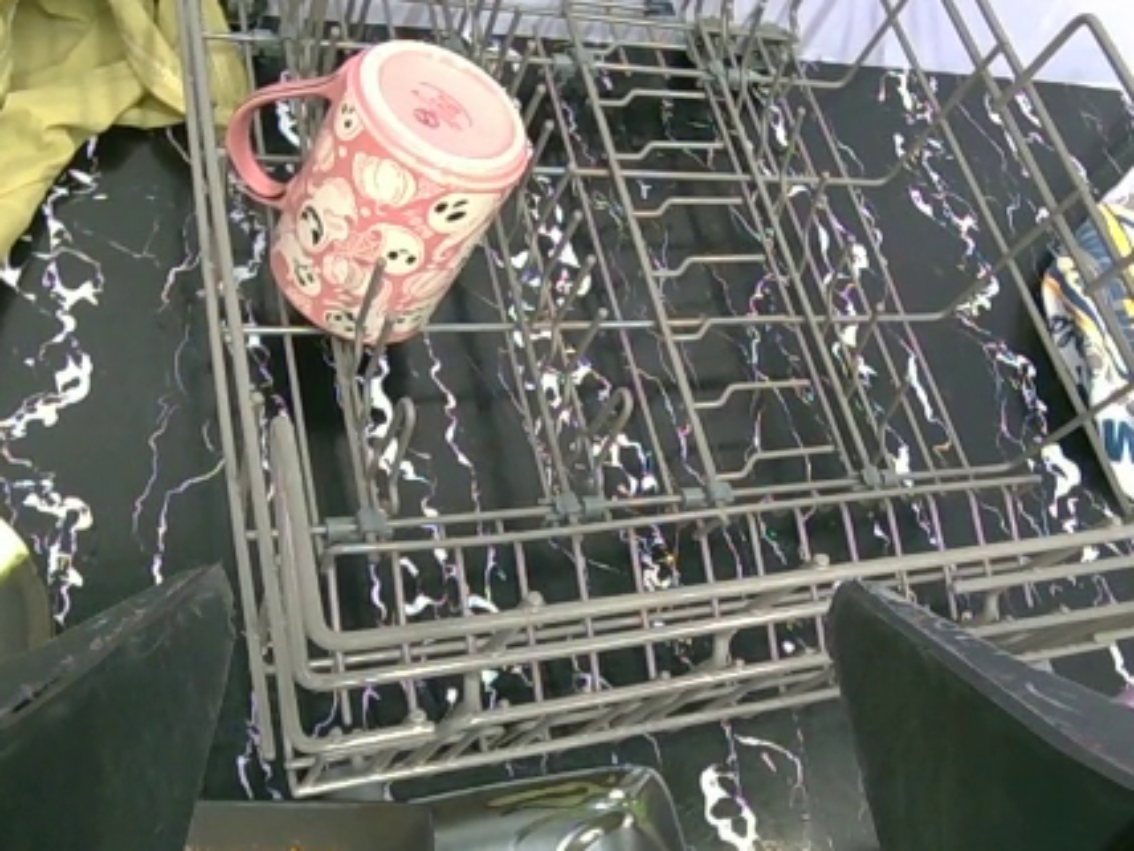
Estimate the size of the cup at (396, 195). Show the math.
True size ≈ 11.3 cm
Endpoints: (346, 65), (437, 300)
Size in the image = √((437 − 346)² + (300 − 65)²) = 252 px
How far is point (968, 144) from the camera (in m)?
0.810
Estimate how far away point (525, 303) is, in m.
0.613
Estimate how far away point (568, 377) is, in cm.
58.8
